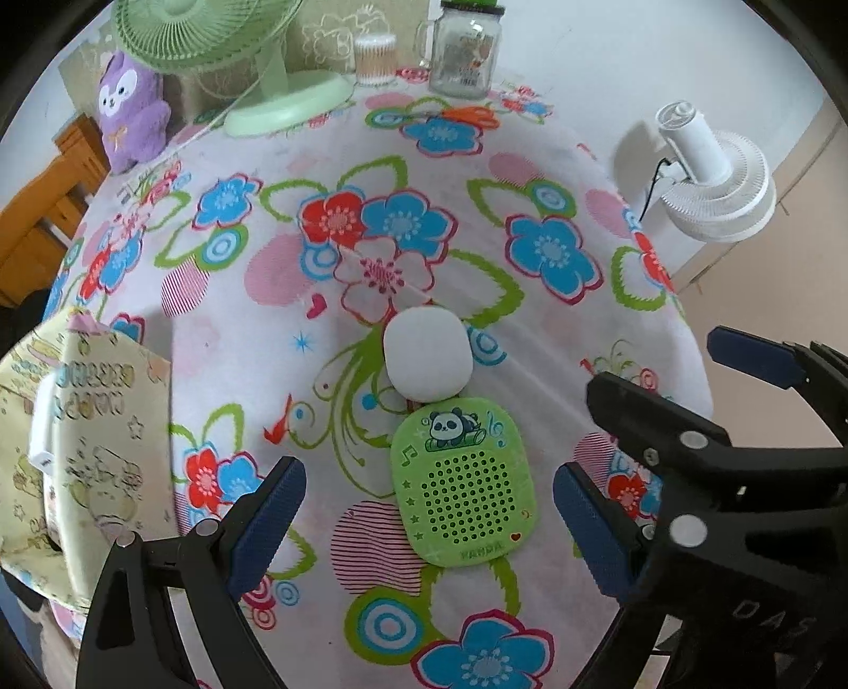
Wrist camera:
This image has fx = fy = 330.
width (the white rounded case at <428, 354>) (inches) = 1.9
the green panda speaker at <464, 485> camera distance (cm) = 16.3
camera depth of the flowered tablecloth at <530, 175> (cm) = 25.4
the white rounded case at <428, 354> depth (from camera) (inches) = 6.9
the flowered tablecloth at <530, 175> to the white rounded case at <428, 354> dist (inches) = 8.4
